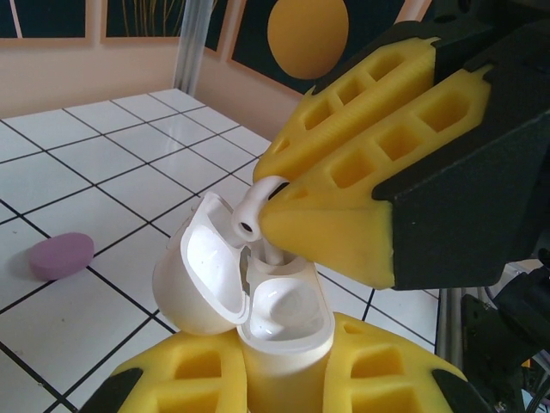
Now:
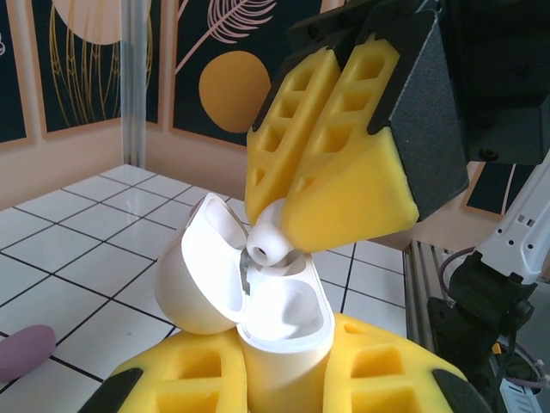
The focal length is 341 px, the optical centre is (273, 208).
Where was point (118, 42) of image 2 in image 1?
out of view
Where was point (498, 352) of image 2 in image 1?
[527, 365]
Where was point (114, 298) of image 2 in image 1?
[152, 222]
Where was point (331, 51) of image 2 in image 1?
moved
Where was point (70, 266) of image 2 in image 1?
[112, 181]
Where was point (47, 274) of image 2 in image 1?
[90, 184]
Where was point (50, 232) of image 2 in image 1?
[96, 142]
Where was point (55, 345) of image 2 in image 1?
[93, 256]
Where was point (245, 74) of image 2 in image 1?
[322, 14]
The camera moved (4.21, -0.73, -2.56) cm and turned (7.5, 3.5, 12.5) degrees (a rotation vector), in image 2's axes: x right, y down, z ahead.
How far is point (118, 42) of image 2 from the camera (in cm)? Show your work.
In image 1: out of view, so can't triangulate
Depth ≈ 75.1 cm
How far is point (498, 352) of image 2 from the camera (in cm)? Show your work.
In image 1: (527, 365)
Lens distortion: small
Without the rotation = (527, 365) rotated by (-7.5, -3.5, -12.5) degrees = (542, 354)
Parallax in x = 542 - 498 = 44 px
Pixels from centre = 542 - 273 = 269 px
Depth = (focal length · move right - pixels from centre · move ahead) / parallax = (341 · 4.21 - 269 · (-2.56)) / 44 = (1435.61 - (-688.64)) / 44 = 2124.25 / 44 = 48.3 cm
